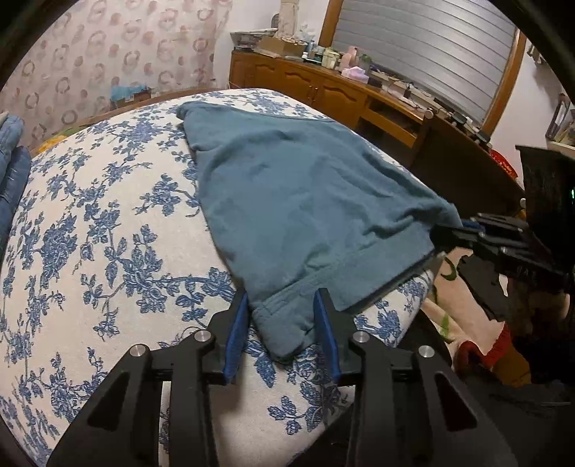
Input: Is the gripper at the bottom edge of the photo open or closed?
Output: The gripper is open.
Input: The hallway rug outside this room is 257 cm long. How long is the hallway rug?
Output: 257 cm
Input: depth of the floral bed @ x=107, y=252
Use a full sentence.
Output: The camera depth at the floral bed @ x=107, y=252 is 4.9 inches.
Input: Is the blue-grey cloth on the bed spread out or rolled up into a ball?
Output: The cloth is spread out.
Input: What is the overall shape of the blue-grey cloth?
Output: Roughly a long rectangle
